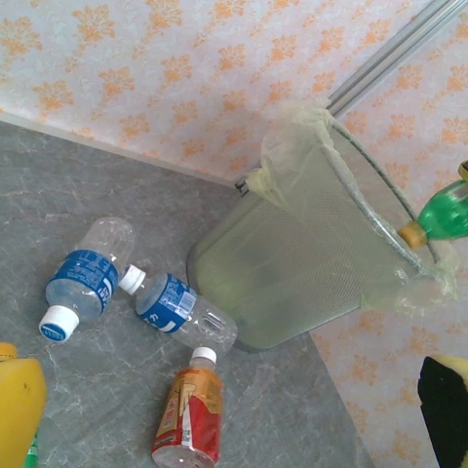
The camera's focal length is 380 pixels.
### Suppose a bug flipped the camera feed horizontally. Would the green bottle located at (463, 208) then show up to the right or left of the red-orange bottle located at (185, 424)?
left

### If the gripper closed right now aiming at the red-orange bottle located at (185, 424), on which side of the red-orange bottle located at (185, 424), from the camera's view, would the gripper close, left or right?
right

